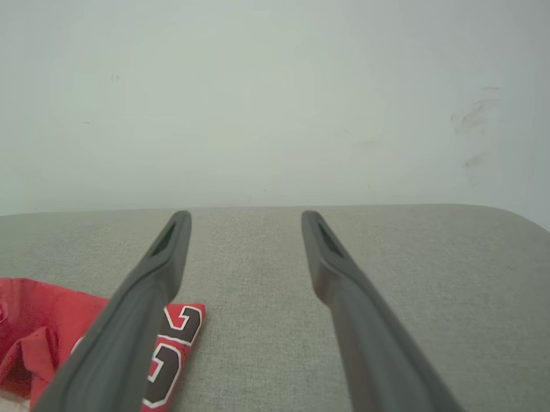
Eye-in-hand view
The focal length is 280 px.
Measure how far the garment located at (22, 332) and the point at (502, 60) are from each other.
[A] 123.6 in
[B] 30.8 in
[C] 61.7 in
[D] 15.4 in
Answer:
[B]
Measure how far the point at (471, 144) and the point at (105, 322) are from each other.
[A] 41.5 in
[B] 27.5 in
[C] 62.6 in
[D] 18.2 in
Answer:
[B]
Measure how far the point at (400, 337) and the point at (160, 182) are from each other.
[A] 14.6 in
[B] 7.8 in
[C] 27.3 in
Answer:
[C]
Measure how far the point at (325, 33) and the point at (66, 150) are from each other.
[A] 26.4 in
[B] 12.2 in
Answer:
[A]
what is distance of the garment located at (22, 332) to the camera
[A] 7.8 in
[B] 3.8 in
Answer:
[A]
